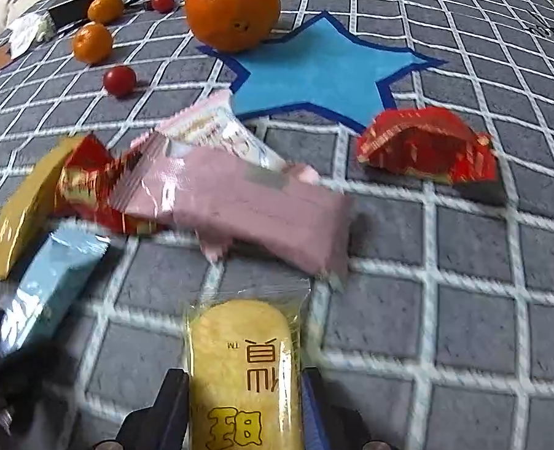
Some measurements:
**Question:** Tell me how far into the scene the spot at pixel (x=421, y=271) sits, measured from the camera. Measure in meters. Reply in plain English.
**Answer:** As far as I can tell, the spot at pixel (x=421, y=271) is 0.141 m from the camera.

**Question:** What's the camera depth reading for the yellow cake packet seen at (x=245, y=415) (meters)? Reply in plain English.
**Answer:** The camera sees the yellow cake packet seen at (x=245, y=415) at a depth of 0.104 m.

